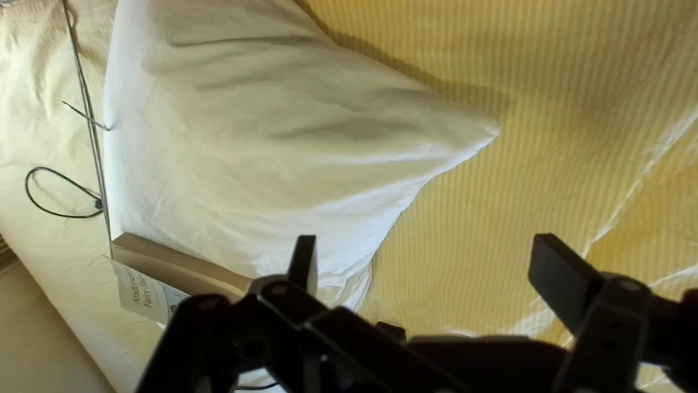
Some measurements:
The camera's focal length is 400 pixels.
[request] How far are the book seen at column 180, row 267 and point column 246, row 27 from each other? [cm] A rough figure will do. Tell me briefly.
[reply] About 28 cm.
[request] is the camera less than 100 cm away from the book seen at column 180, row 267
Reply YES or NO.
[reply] YES
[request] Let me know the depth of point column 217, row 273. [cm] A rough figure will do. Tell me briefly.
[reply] Approximately 48 cm.
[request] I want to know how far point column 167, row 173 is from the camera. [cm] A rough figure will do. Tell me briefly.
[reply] 42 cm from the camera.
